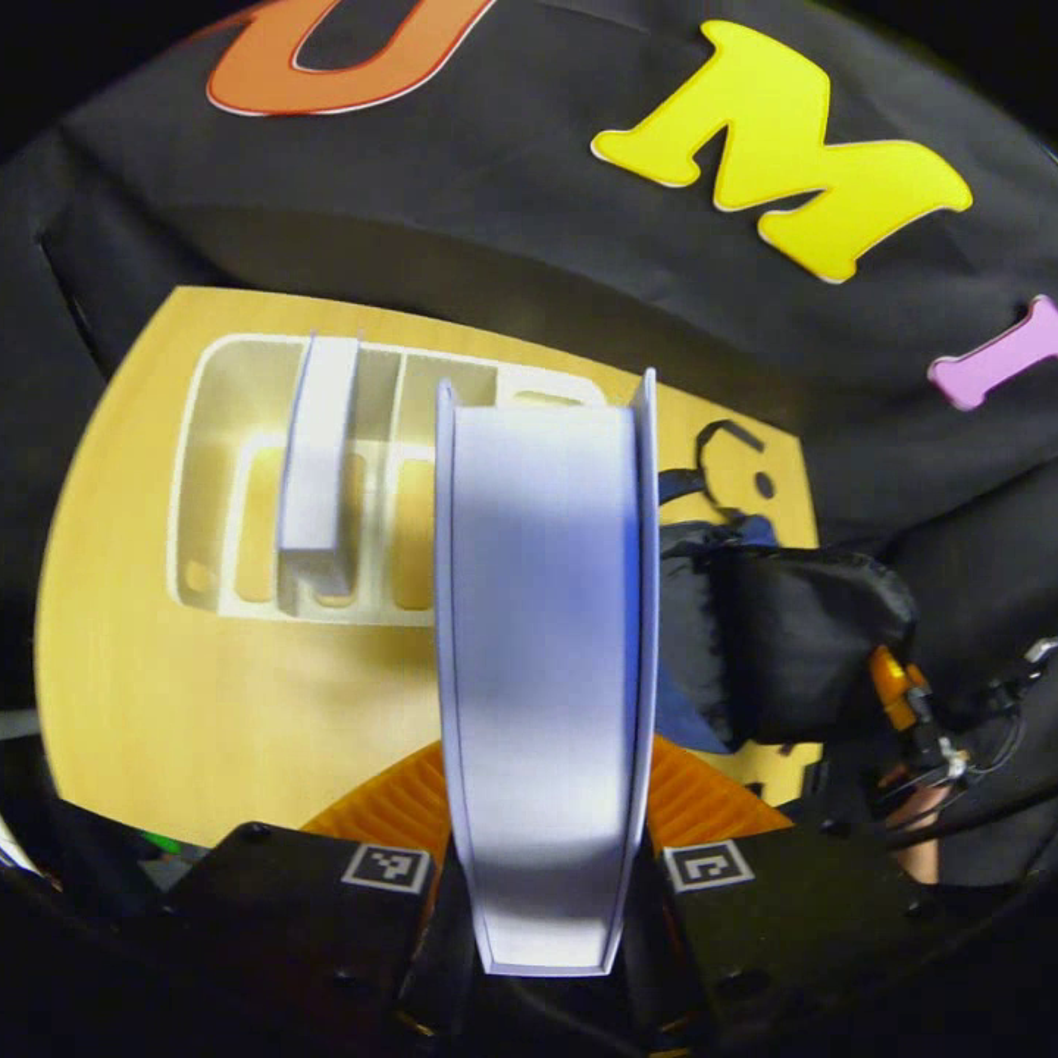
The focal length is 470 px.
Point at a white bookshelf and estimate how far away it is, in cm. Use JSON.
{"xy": [252, 485], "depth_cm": 42.3}
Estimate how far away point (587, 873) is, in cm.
8.5
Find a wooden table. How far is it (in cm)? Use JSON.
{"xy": [191, 719], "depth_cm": 33.5}
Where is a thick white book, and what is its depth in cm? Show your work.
Location: (545, 647)
Edges: (438, 673), (656, 673)
Span in the image = 656 - 438 = 218 px
Physical span ≈ 4.3 cm
Depth = focal length · physical span / span in the image = 470 · 4.3 / 218 = 9.3 cm
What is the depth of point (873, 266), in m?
0.338
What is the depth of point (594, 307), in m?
0.521
